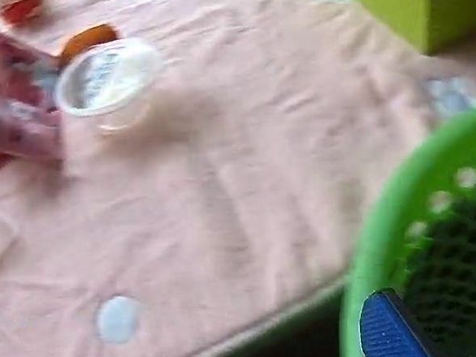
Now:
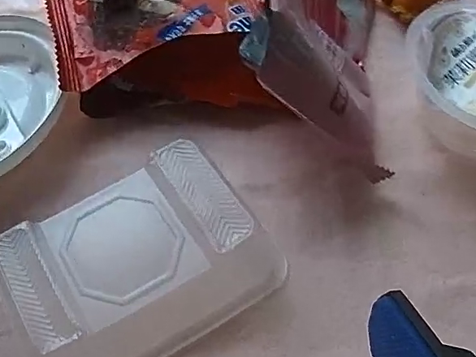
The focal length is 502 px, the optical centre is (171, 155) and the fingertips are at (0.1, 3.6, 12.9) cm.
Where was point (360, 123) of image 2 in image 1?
[38, 141]
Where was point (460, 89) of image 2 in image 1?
[96, 99]
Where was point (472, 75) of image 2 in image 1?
[101, 88]
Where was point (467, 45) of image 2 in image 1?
[97, 72]
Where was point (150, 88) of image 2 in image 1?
out of view
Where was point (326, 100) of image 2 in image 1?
[7, 137]
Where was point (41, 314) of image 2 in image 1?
out of view
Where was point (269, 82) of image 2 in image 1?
out of view
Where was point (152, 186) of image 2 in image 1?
out of view
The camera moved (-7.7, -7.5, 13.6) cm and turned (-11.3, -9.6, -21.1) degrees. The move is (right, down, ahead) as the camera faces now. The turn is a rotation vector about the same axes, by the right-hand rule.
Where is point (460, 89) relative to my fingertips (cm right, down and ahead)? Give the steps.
Same point in image 1: (96, 99)
Lens distortion: too large to triangulate
Depth by eye ≈ 16.2 cm
Right of the camera ≈ 10.7 cm
Down from the camera ≈ -2.4 cm
Offset = (right, down, depth) - fingertips = (10.7, -2.4, 16.2) - (0.1, 3.6, 12.9) = (10.6, -6.0, 3.3) cm
Would closing now pinch that exact spot? no
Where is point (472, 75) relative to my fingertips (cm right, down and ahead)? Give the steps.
Same point in image 1: (101, 88)
Lens distortion: too large to triangulate
Depth by eye ≈ 16.1 cm
Right of the camera ≈ 11.2 cm
Down from the camera ≈ -3.0 cm
Offset = (right, down, depth) - fingertips = (11.2, -3.0, 16.1) - (0.1, 3.6, 12.9) = (11.1, -6.6, 3.2) cm
Would closing now pinch that exact spot? no
